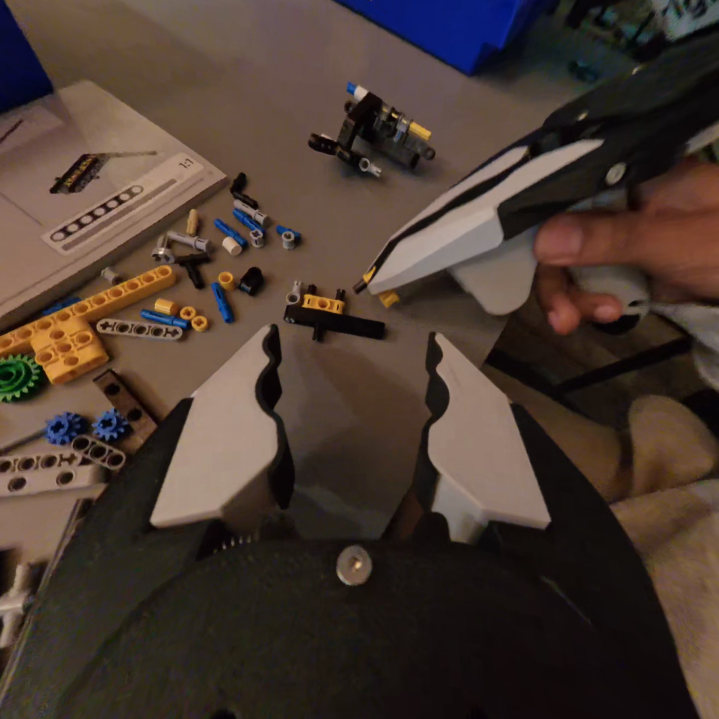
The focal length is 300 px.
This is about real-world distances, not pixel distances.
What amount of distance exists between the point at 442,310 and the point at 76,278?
0.198m

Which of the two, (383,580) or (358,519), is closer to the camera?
(383,580)

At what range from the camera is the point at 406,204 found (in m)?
0.212

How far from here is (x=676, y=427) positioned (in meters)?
0.215

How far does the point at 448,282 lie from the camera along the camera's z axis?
19.2 cm

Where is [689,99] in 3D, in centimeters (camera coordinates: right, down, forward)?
(10.7, -8.4, 9.8)

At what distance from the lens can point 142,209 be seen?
174 mm

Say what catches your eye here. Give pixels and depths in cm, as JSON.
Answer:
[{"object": "yellow beam", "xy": [97, 299], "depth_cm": 15.0}, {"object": "grey table", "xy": [272, 97], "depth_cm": 23.2}, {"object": "small black-and-yellow sub-assembly", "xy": [330, 311], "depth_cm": 16.6}, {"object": "open instruction booklet", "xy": [97, 175], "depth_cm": 17.8}, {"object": "larger black assembly", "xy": [373, 128], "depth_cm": 20.8}, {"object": "green gear", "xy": [17, 377], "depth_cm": 13.2}]

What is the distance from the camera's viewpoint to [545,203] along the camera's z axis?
11.1cm

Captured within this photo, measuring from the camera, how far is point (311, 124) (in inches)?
8.96

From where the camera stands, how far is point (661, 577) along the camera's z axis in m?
0.137

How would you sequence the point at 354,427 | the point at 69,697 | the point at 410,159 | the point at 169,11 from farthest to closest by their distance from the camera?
the point at 169,11, the point at 410,159, the point at 354,427, the point at 69,697

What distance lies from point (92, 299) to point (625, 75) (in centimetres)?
27.2

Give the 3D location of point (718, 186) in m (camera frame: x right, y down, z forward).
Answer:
(0.143, -0.069, 0.120)

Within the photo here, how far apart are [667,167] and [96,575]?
186mm

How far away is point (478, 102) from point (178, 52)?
249mm

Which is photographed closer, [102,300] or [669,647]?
[669,647]

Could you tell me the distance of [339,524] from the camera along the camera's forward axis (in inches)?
5.32
